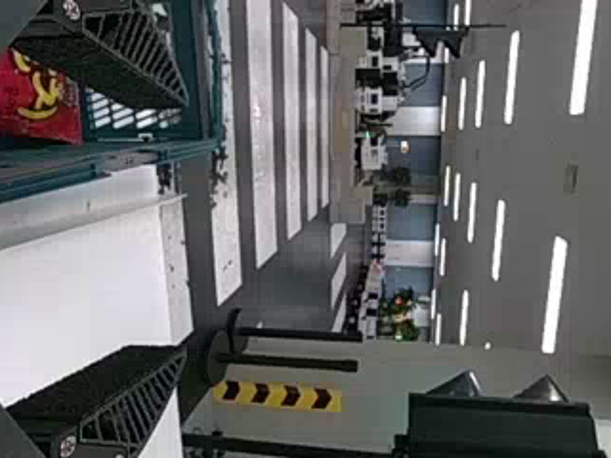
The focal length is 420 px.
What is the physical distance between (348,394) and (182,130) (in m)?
2.33

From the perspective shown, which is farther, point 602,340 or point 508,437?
point 602,340

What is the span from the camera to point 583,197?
336.0cm

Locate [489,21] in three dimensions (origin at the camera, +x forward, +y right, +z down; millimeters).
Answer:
(6909, 3217, -3628)

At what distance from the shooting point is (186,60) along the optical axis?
42.4 centimetres

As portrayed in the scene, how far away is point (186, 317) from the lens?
2252mm

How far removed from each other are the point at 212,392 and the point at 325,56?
4751 millimetres

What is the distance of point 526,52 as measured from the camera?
16.544ft

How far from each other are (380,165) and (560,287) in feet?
18.98

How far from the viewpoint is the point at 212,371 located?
2.50 meters

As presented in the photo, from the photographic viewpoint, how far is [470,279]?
799.3 cm

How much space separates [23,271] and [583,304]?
12.789 ft

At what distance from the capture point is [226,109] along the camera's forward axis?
2.65 m

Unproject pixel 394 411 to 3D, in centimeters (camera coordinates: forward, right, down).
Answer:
(238.0, 52.2, 106.7)

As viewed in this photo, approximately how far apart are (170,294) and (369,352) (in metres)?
1.51

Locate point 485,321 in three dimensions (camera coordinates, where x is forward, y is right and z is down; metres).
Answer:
(6.606, 2.989, 1.535)

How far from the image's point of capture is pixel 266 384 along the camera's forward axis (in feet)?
8.40

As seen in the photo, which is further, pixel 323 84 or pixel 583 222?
pixel 323 84

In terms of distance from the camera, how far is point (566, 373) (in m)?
2.55

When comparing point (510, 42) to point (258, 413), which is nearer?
point (258, 413)

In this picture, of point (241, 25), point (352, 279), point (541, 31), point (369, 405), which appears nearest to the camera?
point (369, 405)

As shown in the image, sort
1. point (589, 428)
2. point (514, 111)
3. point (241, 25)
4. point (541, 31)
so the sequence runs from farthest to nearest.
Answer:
1. point (514, 111)
2. point (541, 31)
3. point (241, 25)
4. point (589, 428)

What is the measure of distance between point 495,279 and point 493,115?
275.2 cm
